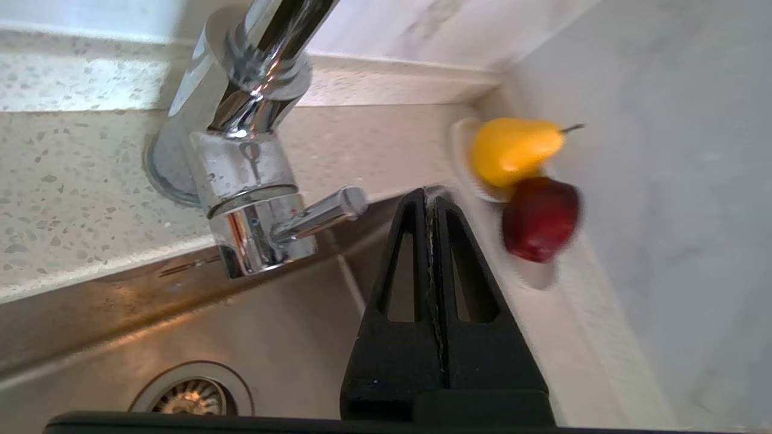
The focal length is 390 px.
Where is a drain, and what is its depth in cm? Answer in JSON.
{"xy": [199, 387], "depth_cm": 40.4}
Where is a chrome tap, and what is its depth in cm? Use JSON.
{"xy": [215, 160], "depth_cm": 17.7}
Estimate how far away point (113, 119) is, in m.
0.222
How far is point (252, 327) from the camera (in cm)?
46.1
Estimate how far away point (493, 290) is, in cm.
9.4
